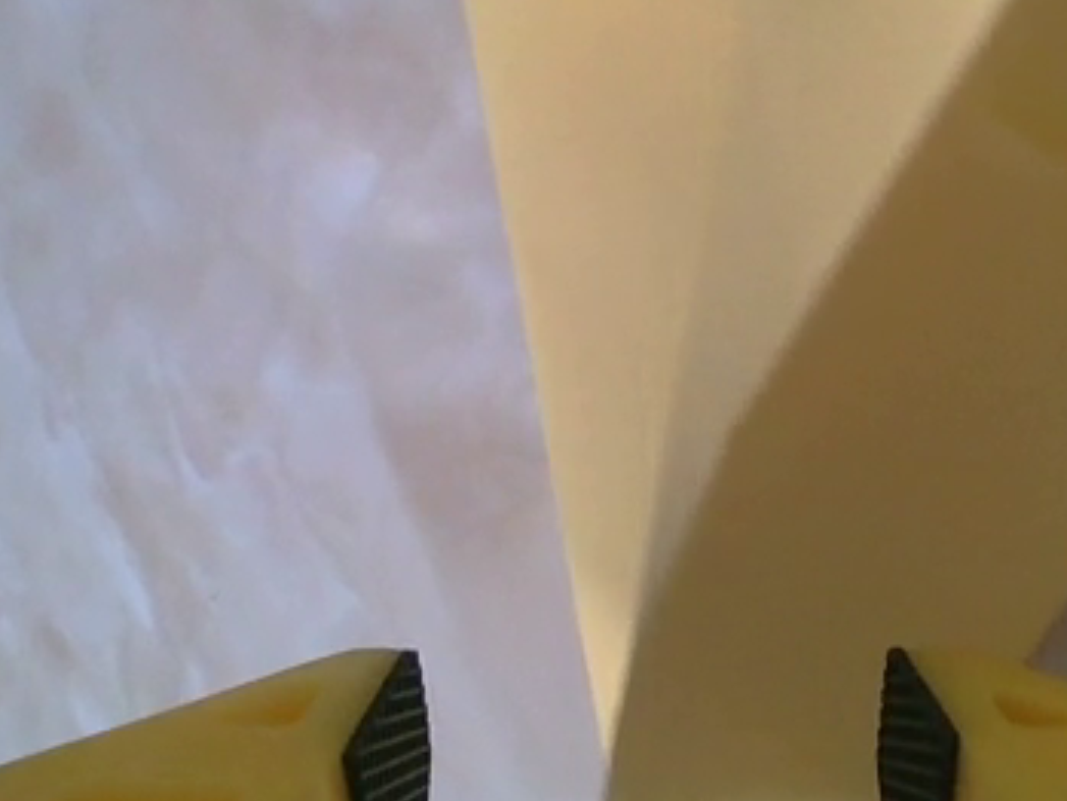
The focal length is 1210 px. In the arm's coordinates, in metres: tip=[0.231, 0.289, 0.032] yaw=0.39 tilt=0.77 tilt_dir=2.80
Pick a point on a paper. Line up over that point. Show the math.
Paper: pixel (955, 429)
Spot straight below the gripper: (796, 641)
Error right in the image ≈ 0.016 m
Error up in the image ≈ 0.020 m
Image right, in the arm's axes = (cos(yaw), sin(yaw)) = (cos(0.39), sin(0.39)) = (0.925, 0.380)
Image up, in the arm's axes = (-sin(yaw), cos(yaw)) = (-0.380, 0.925)
Move = error right · image right + error up · image up = 0.016 · (0.925, 0.380) + 0.020 · (-0.380, 0.925) = (0.007, 0.025) m
Goal = tip + move = (0.231, 0.289) + (0.007, 0.025) = (0.238, 0.314) m
Distance to move = √(0.007² + 0.025²) = 0.026 m
Lined up before moving (within 0.02 m)? 0.026 ≥ 0.02, so no
